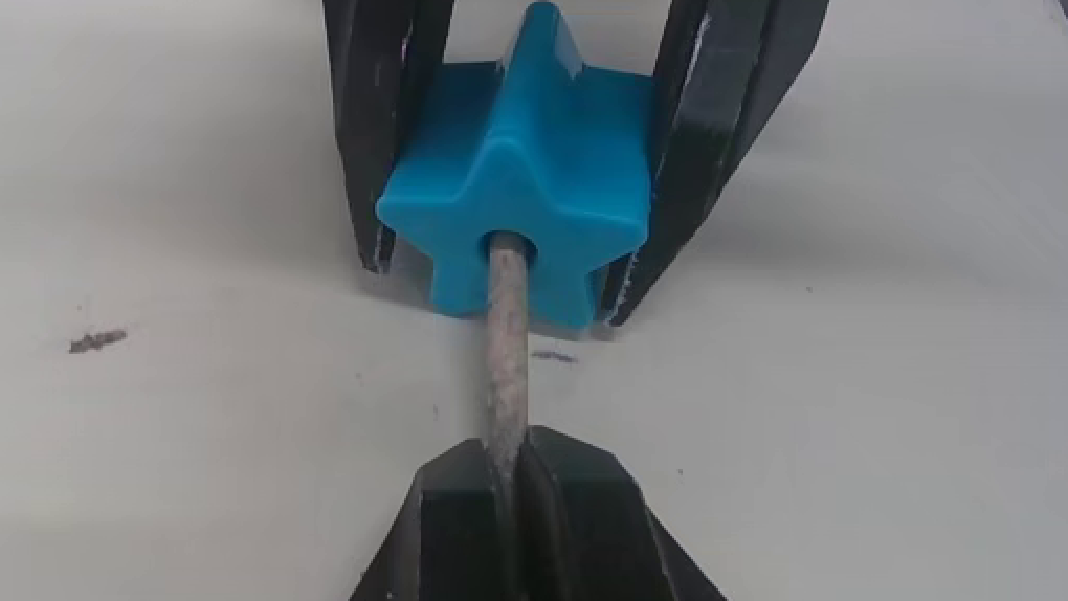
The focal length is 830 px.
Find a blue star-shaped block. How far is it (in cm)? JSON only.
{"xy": [528, 145], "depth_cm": 9.3}
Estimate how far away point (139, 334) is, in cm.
11.3
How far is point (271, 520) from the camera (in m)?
0.10
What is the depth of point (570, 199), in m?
0.10
